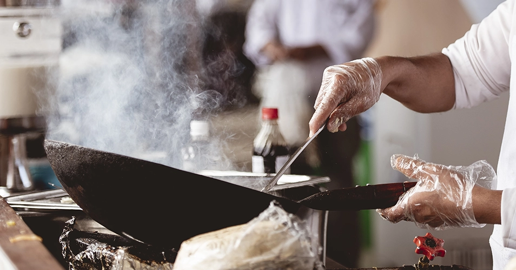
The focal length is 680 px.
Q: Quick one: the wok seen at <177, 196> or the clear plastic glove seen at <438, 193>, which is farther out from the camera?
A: That would be the clear plastic glove.
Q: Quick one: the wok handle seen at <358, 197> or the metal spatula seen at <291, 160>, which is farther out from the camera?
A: That would be the metal spatula.
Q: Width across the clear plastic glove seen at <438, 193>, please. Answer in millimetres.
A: Close to 105 millimetres.
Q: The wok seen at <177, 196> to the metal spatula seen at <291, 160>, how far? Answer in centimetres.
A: Around 31.5 centimetres, point to point.
